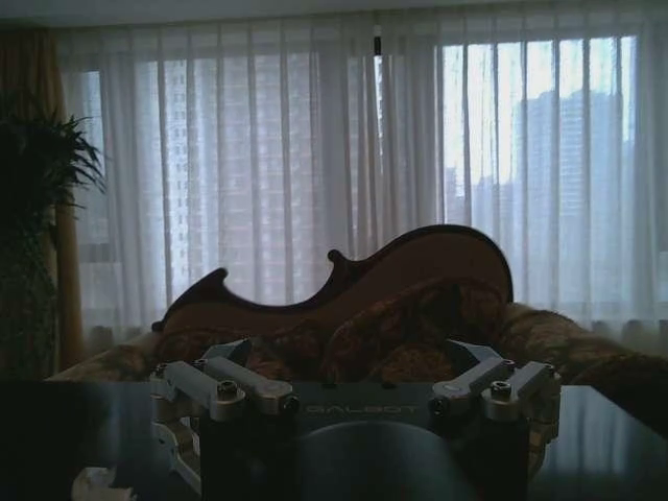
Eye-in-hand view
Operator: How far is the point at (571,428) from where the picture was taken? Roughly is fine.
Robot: roughly 52 centimetres
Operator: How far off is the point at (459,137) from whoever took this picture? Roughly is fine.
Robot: roughly 242 centimetres
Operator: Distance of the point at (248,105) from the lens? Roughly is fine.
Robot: roughly 246 centimetres
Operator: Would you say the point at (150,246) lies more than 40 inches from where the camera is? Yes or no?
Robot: yes
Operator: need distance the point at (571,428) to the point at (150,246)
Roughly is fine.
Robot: roughly 249 centimetres
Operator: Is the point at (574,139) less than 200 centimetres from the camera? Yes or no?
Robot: no
